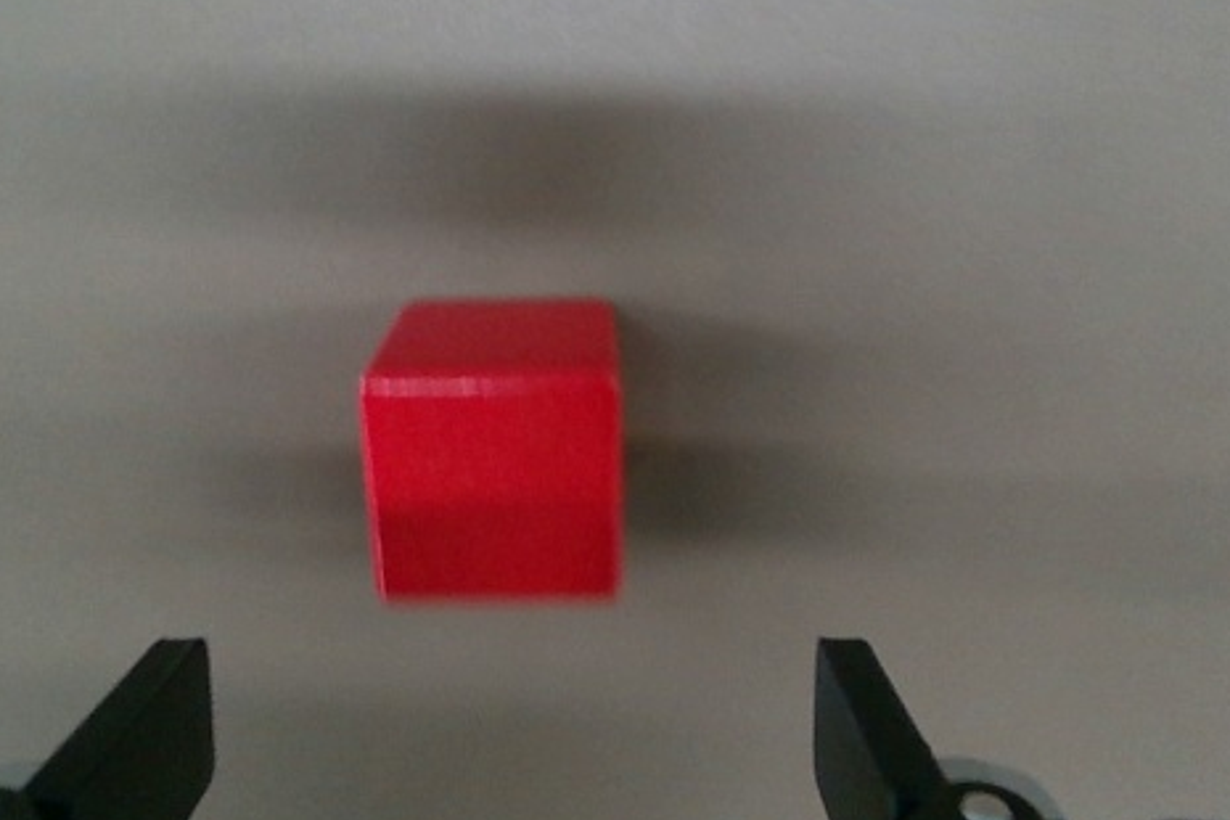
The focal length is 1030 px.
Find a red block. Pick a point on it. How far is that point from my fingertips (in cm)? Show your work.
Where the fingertips would meet: pixel (515, 663), depth ≈ 16.4 cm
Red block: pixel (485, 395), depth ≈ 19.7 cm
Ahead = object depth - fingertip depth = 19.7 - 16.4 = 3.3 cm
Right of the fingertips ≈ -0.8 cm
Down from the fingertips ≈ -3.9 cm
Straight-line distance = √(ahead² + right² + down²) = √(3.3² + (-0.8)² + (-3.9)²) = 5.2 cm
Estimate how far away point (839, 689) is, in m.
0.134
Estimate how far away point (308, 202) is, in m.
0.228
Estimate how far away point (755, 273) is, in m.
0.232
